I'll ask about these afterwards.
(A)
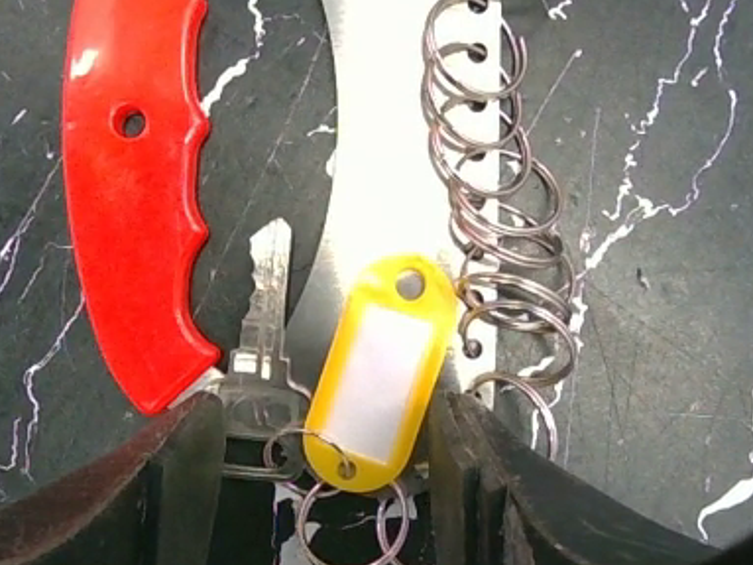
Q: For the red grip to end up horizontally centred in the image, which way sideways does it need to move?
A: right
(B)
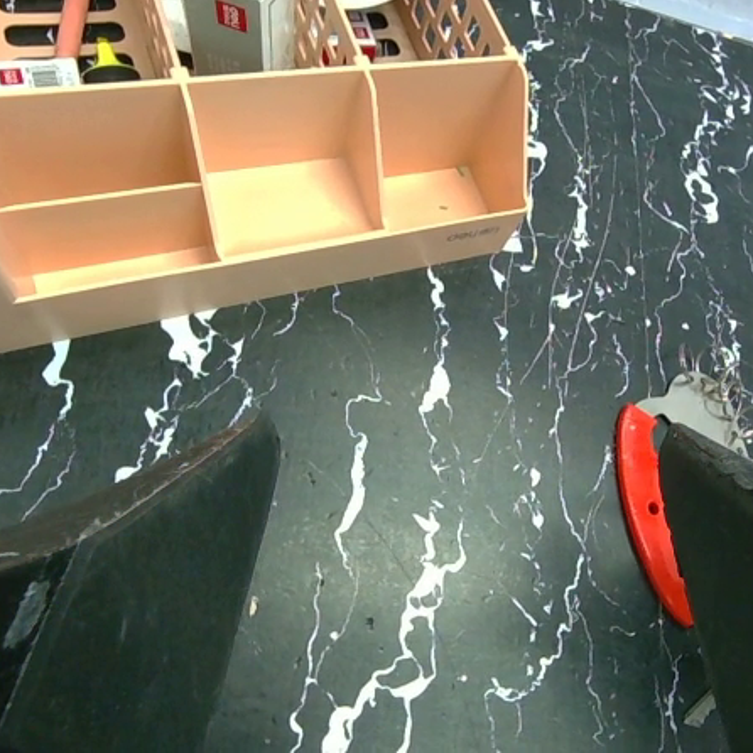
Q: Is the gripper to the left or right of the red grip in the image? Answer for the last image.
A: left
